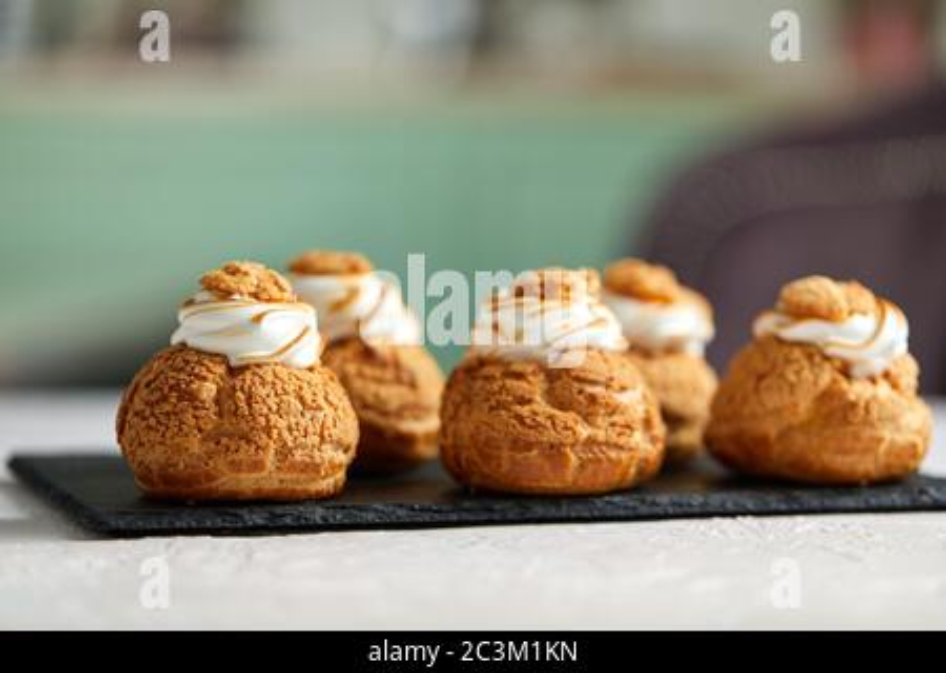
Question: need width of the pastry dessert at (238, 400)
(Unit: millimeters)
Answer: 64 mm

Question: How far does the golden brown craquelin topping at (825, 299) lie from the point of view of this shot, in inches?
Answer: 30.9 in

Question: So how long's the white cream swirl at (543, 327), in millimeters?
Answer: 42 mm

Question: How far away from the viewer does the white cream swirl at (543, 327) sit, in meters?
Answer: 0.760 m

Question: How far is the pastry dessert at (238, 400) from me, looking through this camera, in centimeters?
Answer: 72.2 cm

